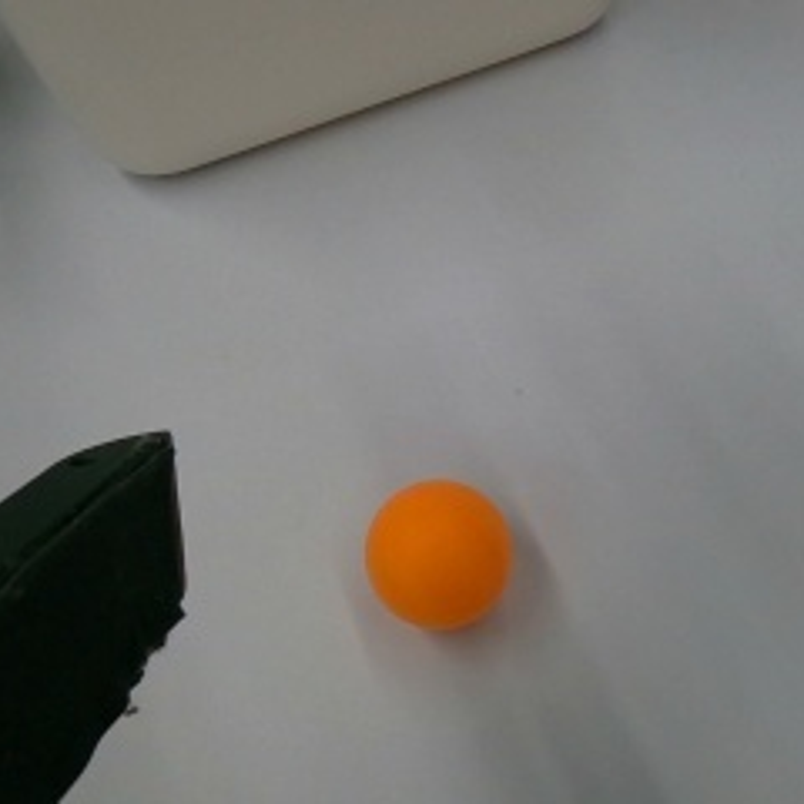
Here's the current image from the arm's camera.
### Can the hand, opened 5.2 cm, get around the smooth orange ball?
Yes

